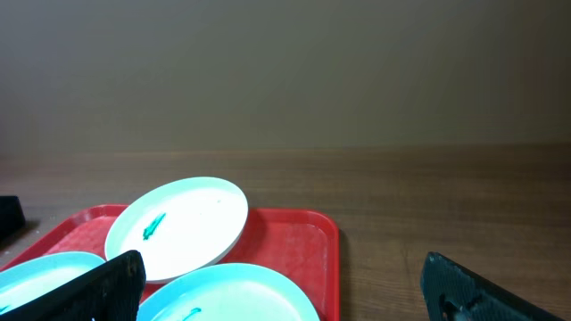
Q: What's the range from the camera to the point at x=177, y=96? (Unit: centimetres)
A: around 61.8 cm
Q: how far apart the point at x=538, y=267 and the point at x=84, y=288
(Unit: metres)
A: around 0.391 m
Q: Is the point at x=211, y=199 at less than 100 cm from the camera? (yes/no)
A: yes
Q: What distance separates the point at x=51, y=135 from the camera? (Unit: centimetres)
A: around 72.4 cm
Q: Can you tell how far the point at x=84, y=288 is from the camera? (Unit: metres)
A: around 0.068 m
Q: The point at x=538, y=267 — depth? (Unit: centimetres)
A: around 29.4 cm
